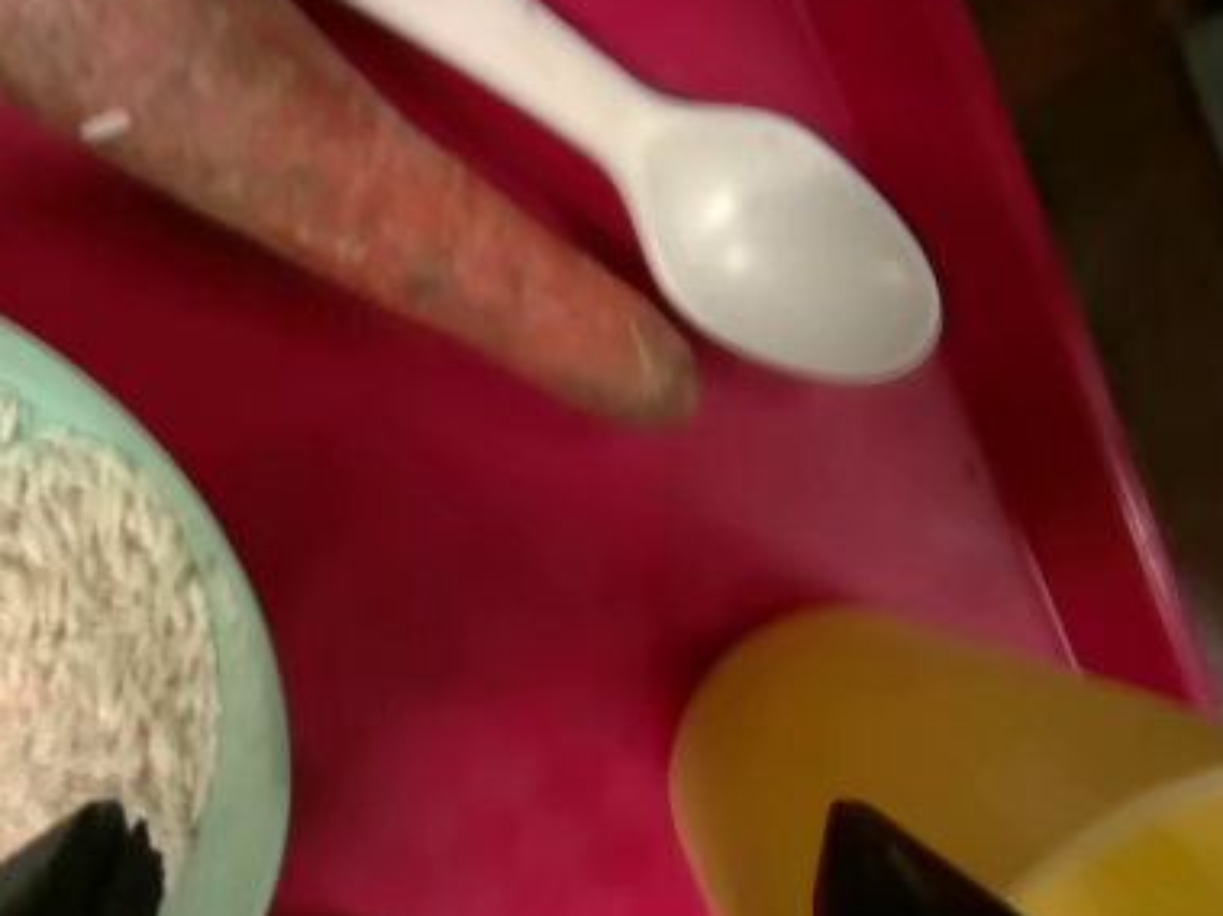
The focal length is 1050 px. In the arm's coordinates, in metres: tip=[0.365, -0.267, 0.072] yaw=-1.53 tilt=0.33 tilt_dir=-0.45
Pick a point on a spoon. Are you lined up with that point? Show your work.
Spoon: pixel (750, 211)
Going straight down, the gripper lands at: (404, 611)
Gap right in the image ≈ 0.051 m
Gap up in the image ≈ 0.063 m
Image right, in the arm's axes = (cos(yaw), sin(yaw)) = (cos(-1.53), sin(-1.53)) = (0.041, -0.999)
Image up, in the arm's axes = (-sin(yaw), cos(yaw)) = (0.999, 0.041)
Move = gap right × image right + gap up × image up = 0.051 × (0.041, -0.999) + 0.063 × (0.999, 0.041) = (0.065, -0.048) m
Goal = tip + move = (0.365, -0.267) + (0.065, -0.048) = (0.430, -0.315) m
Length of the move = √(0.065² + (-0.048)²) = 0.081 m
Lined up (within 0.02 m)? 0.081 ≥ 0.02, so no
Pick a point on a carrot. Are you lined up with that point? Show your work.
Carrot: pixel (259, 133)
Going straight down, the gripper lands at: (404, 611)
Gap right in the image ≈ -0.020 m
Gap up in the image ≈ 0.069 m
Image right, in the arm's axes = (cos(yaw), sin(yaw)) = (cos(-1.53), sin(-1.53)) = (0.041, -0.999)
Image up, in the arm's axes = (-sin(yaw), cos(yaw)) = (0.999, 0.041)
Move = gap right × image right + gap up × image up = -0.020 × (0.041, -0.999) + 0.069 × (0.999, 0.041) = (0.068, 0.023) m
Goal = tip + move = (0.365, -0.267) + (0.068, 0.023) = (0.433, -0.244) m
Length of the move = √(0.068² + 0.023²) = 0.072 m
Lined up (within 0.02 m)? 0.072 ≥ 0.02, so no
